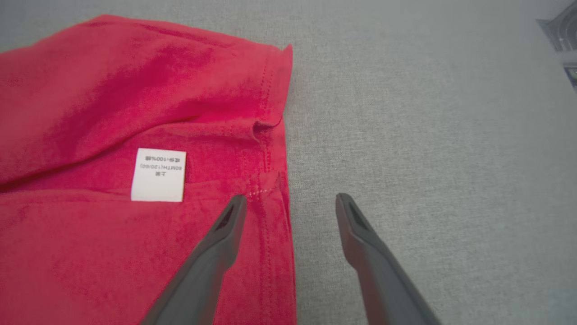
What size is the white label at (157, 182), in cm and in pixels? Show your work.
Real size ≈ 3.0 cm
Endpoints: (156, 201), (160, 150)
Apparent size = √((160 - 156)² + (201 - 150)²) = 51 px
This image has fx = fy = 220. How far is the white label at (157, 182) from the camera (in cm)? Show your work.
Distance = focal length · real size / apparent size = 220 · 3.0 / 51 = 12.9 cm
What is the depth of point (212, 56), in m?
0.14
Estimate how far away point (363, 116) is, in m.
0.16
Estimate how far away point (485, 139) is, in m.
0.16
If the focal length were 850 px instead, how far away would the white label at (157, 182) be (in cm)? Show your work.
Distance = focal length · real size / apparent size = 850 · 3.0 / 51 = 50.0 cm
